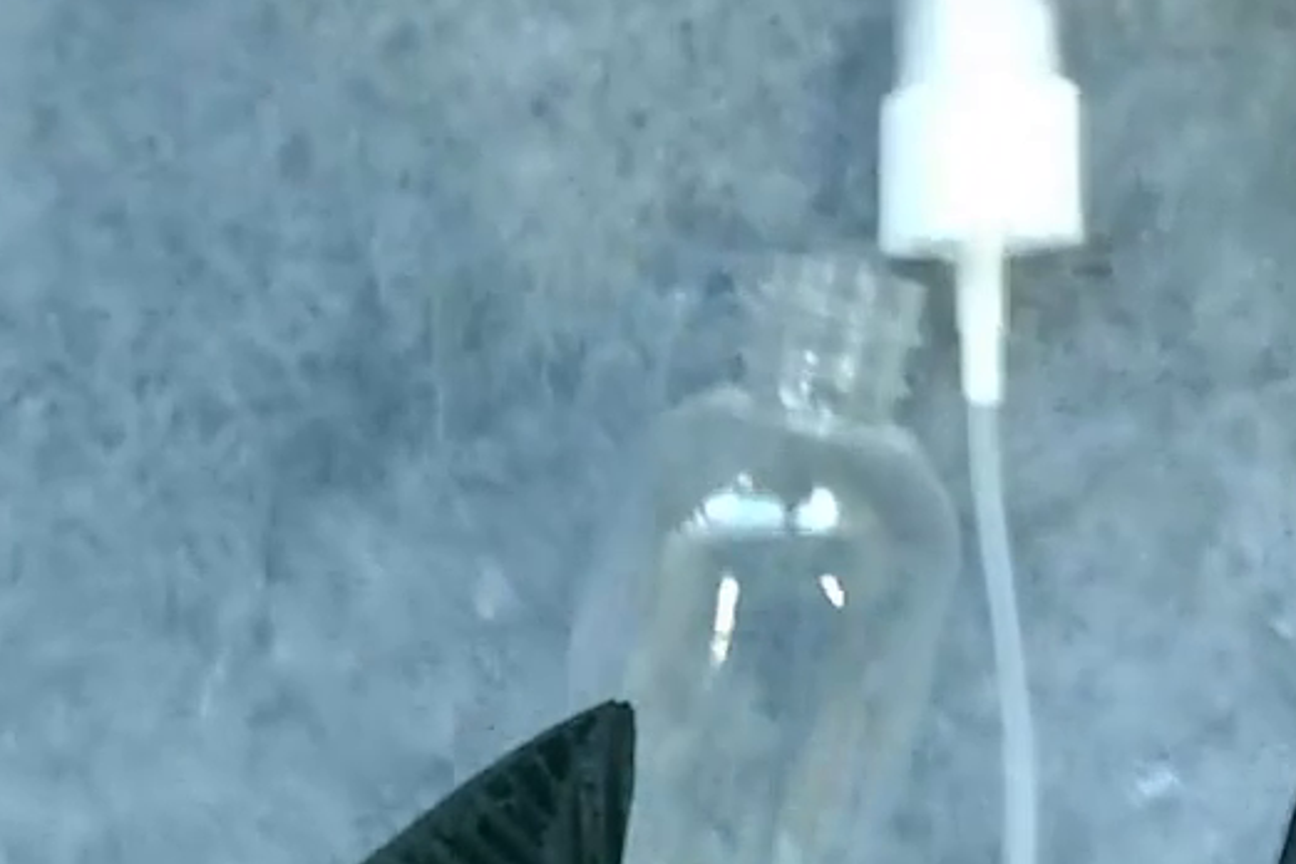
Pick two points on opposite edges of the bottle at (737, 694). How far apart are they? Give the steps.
Actual size ~ 5.0 cm
Endpoints: (573, 659), (913, 732)
Size in pixels = sqrt((913 - 573)**2 + (732 - 659)**2) = 348 px
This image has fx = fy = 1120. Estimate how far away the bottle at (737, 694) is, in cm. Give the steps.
Distance from the camera = focal length * actual size / size in pixels = 1120 * 5.0 / 348 = 16.1 cm
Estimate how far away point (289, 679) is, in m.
0.176
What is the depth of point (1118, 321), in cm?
14.0
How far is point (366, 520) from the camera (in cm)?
16.8
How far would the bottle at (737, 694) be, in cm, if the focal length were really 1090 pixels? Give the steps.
Distance from the camera = focal length * actual size / size in pixels = 1090 * 5.0 / 348 = 15.7 cm
